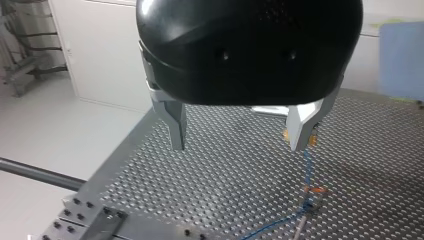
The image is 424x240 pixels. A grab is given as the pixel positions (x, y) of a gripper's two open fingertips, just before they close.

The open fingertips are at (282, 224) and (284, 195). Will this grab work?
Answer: No

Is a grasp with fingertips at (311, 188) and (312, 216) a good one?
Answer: Yes

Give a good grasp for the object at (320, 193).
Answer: [[291, 197], [332, 206]]

